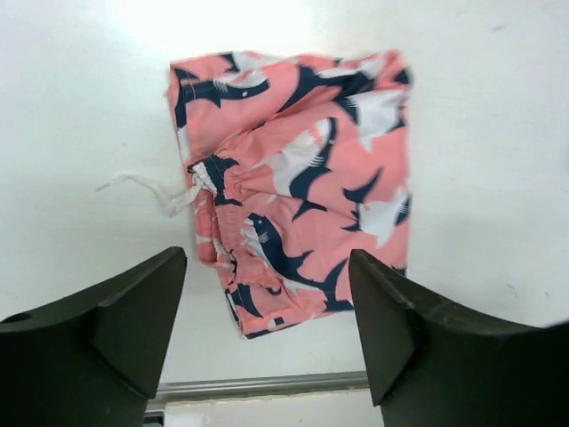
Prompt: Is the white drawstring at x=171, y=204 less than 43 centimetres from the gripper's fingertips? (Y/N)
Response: Y

